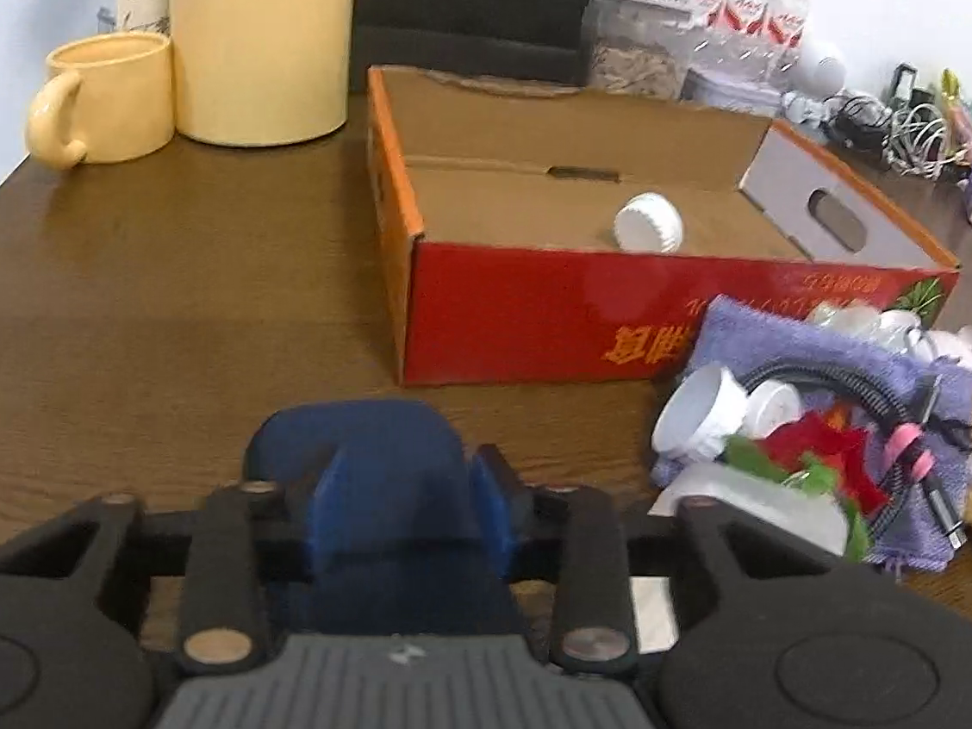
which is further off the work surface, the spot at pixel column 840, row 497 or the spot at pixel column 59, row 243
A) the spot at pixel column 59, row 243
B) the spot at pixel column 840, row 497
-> B
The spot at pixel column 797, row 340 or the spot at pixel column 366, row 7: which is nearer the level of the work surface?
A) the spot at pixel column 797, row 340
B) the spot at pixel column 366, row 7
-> A
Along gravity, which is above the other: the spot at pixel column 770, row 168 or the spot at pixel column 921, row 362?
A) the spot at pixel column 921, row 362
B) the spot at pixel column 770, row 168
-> A
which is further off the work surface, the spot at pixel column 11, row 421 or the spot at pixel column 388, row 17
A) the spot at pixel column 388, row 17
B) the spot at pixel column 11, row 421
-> A
